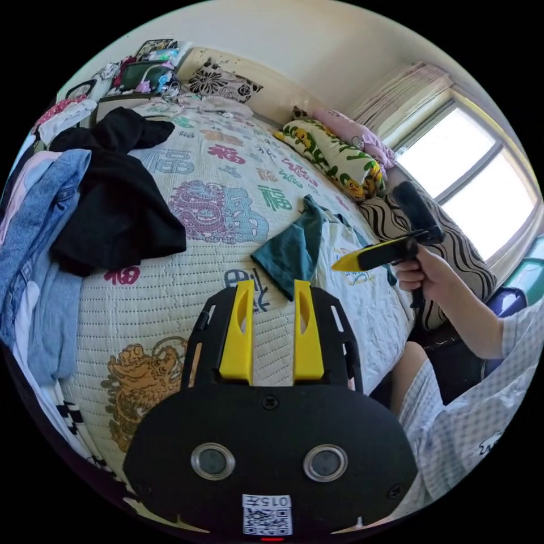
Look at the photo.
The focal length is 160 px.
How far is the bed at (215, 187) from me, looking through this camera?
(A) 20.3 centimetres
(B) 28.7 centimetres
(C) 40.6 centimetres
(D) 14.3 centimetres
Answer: B
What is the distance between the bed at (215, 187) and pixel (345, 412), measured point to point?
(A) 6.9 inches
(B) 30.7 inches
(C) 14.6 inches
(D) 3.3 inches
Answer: C
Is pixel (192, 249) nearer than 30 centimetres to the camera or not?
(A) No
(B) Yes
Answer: B
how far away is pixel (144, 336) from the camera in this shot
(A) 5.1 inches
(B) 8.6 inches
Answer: A
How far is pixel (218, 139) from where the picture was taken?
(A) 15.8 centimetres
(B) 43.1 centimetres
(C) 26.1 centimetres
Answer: B
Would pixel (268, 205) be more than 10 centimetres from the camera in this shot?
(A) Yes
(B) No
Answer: A
